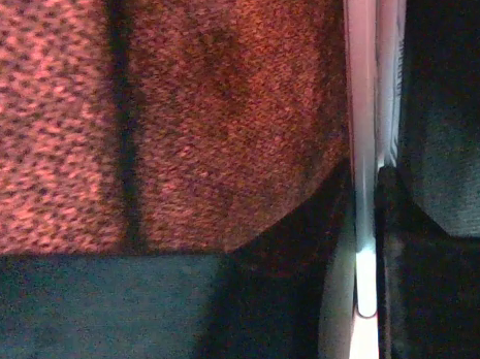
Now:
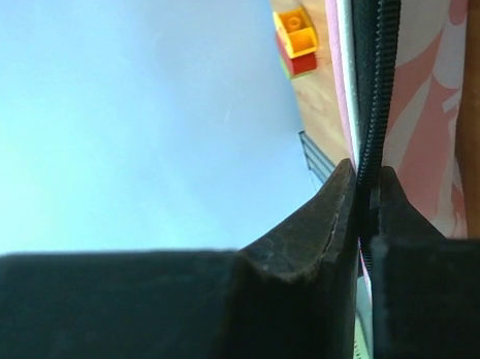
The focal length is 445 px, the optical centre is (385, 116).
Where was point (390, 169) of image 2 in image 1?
on the gripper
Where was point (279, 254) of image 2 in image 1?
on the gripper
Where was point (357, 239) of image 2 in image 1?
on the gripper
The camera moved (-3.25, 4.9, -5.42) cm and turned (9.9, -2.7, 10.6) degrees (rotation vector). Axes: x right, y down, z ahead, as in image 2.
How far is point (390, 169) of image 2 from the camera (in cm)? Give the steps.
In image 1: it moves with the camera, so can't triangulate
Depth by eye ≈ 13.3 cm
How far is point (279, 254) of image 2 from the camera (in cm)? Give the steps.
In image 1: it moves with the camera, so can't triangulate
Depth by eye ≈ 7.4 cm
